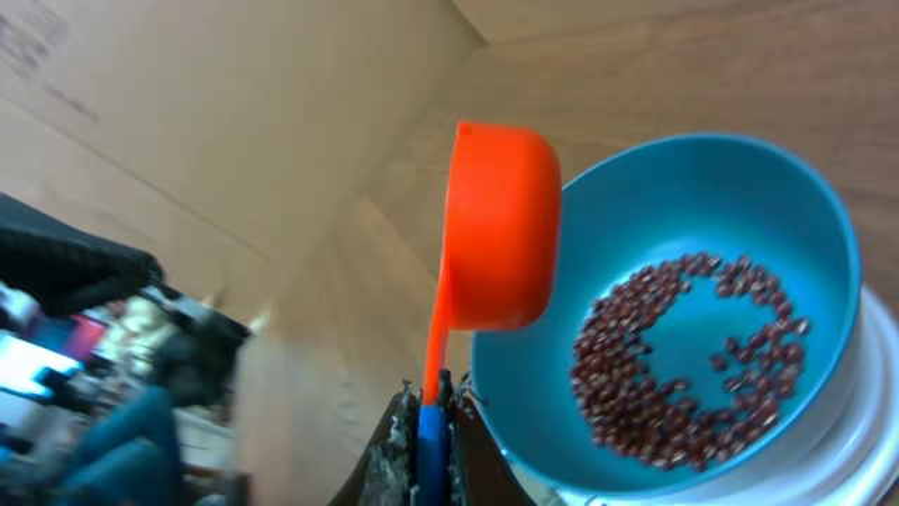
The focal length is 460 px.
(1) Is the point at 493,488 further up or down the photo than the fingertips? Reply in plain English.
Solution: The point at 493,488 is further down in the photo.
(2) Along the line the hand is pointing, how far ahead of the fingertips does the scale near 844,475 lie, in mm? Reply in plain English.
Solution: The gripper's remaining advance to be level with the scale near 844,475 is 48 mm.
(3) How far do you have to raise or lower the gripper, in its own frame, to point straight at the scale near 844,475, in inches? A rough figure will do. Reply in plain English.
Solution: In the gripper frame, the vertical correction needed to align with the scale near 844,475 is 3 in down.
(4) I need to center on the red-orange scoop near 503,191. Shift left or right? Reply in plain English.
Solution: To line up with the red-orange scoop near 503,191, the gripper must shift right.
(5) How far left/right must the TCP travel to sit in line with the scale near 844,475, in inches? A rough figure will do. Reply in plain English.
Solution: The horizontal offset in the image from the tool tip to the scale near 844,475 is 6 in to the right.
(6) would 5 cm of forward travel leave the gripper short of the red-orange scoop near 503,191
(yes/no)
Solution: no
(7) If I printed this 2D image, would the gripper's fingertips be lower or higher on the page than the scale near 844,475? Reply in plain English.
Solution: In the 2D image, the gripper's fingertips appear higher than the scale near 844,475.
